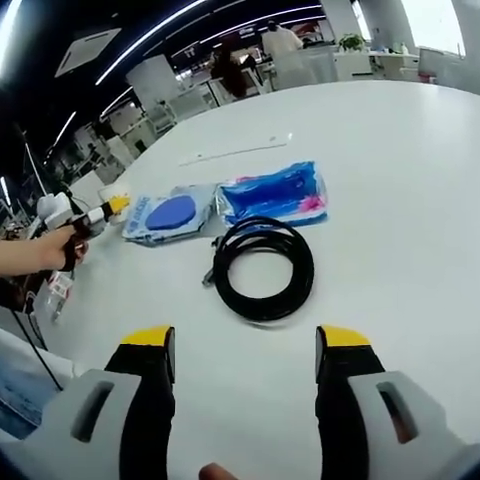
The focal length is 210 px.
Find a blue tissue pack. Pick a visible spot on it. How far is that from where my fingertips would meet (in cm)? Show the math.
Where the fingertips would meet: at (257, 320), depth: about 12.8 cm
Blue tissue pack: at (288, 195), depth: about 26.2 cm
Forward = object depth - fingertip depth = 26.2 - 12.8 = 13.4 cm
Right of the fingertips: about 5.1 cm
Down from the fingertips: about -10.5 cm
Distance = sqrt(forward^2 + right^2 + down^2) = sqrt(13.4^2 + 5.1^2 + (-10.5)^2) = 17.8 cm
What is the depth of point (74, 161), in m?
3.79
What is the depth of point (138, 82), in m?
3.82
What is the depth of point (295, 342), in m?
0.15
